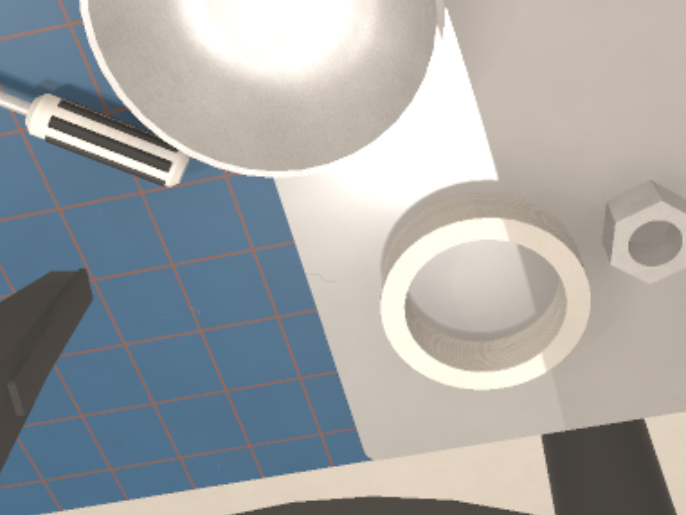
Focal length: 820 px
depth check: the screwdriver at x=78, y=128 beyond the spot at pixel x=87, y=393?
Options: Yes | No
No
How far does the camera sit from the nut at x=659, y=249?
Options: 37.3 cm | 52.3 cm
37.3 cm
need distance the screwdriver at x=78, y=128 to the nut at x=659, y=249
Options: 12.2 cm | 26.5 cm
26.5 cm
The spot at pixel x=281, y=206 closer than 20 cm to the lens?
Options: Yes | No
No
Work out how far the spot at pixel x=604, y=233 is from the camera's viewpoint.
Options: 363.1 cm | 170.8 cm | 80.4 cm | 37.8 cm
37.8 cm
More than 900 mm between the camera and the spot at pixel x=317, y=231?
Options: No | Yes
No
